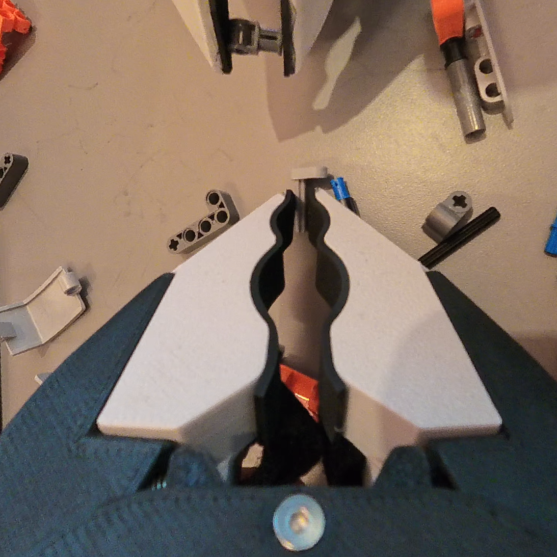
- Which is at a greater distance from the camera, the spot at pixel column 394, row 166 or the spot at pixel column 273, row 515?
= spot at pixel column 394, row 166
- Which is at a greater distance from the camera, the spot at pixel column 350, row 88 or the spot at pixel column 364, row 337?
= spot at pixel column 350, row 88
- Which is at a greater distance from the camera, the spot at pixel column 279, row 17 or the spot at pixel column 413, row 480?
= spot at pixel column 279, row 17
